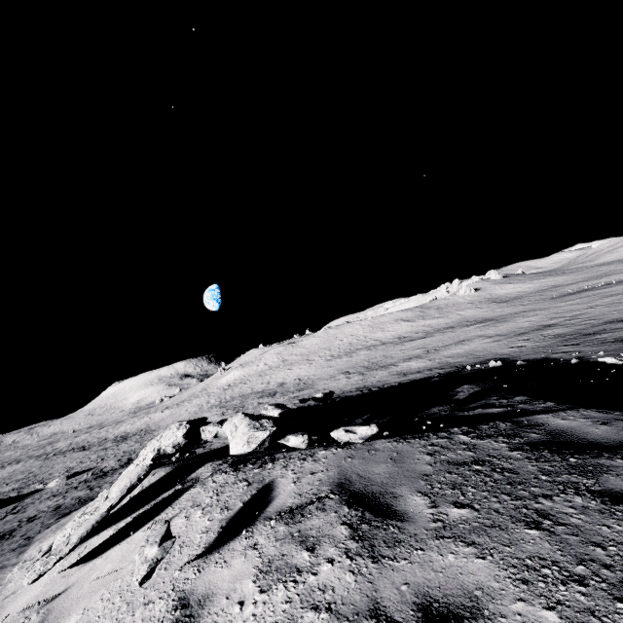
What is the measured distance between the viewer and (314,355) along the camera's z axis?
66.8m

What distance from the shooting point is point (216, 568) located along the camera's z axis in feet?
10.8

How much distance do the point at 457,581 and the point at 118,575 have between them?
4236 millimetres

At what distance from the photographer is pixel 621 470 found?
307cm

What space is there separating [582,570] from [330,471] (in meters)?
2.68

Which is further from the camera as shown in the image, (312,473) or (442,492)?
(312,473)

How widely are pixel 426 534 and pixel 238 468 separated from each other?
4081 mm

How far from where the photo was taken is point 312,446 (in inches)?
228

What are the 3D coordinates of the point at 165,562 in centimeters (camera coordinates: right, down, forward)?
(-180, 310, 385)

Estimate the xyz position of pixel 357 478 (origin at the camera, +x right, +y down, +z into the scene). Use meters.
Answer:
(0.58, 2.09, 3.91)

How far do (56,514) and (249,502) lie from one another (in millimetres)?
14545

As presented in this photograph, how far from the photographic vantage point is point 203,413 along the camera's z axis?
52469 millimetres

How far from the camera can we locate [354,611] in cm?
221

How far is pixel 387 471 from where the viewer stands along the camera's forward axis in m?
3.91

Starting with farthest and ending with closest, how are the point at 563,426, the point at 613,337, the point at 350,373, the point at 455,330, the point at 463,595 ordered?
the point at 455,330, the point at 350,373, the point at 613,337, the point at 563,426, the point at 463,595

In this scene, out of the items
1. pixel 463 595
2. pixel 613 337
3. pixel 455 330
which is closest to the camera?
pixel 463 595

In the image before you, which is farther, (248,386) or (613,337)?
(248,386)

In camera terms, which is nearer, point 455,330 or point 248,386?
point 455,330

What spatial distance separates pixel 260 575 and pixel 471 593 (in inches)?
72.2

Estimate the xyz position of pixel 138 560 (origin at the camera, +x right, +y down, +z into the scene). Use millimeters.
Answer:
(-1794, 2582, 3234)

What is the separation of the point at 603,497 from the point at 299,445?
12.0 feet

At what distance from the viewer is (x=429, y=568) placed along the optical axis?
241 centimetres

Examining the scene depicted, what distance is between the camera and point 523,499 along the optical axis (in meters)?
2.93
